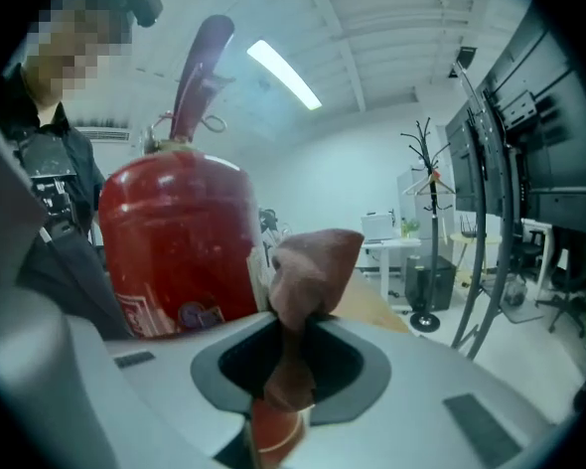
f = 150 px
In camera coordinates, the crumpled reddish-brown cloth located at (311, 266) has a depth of 0.10 m.
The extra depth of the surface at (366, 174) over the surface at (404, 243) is 0.99 m.
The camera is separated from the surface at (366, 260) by 2.32 m.
